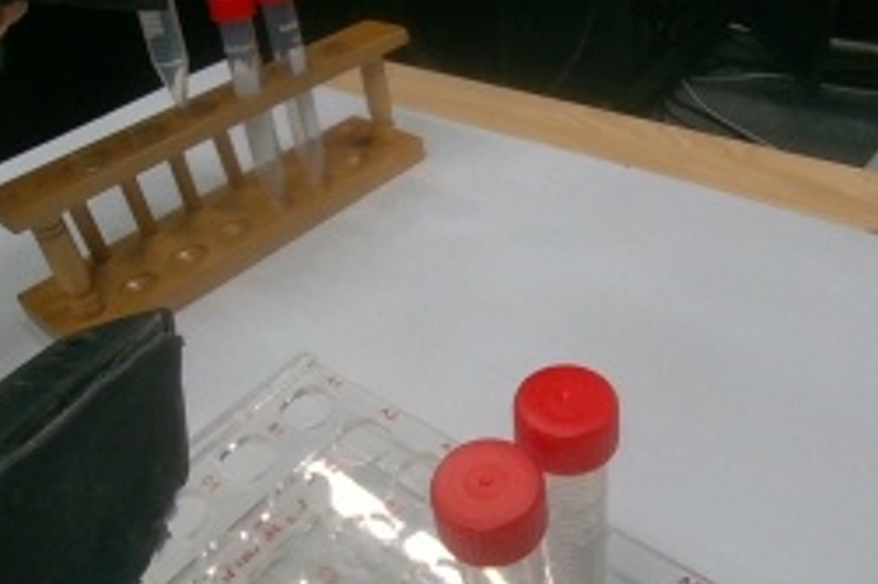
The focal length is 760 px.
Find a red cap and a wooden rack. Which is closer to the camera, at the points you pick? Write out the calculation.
Red cap: pixel (487, 498), depth ≈ 13.3 cm
Wooden rack: pixel (152, 271), depth ≈ 39.8 cm
Depths: 13.3 < 39.8
Closer to the camera: red cap
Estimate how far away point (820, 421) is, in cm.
29.8
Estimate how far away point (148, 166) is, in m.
0.353
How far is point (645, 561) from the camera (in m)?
0.182
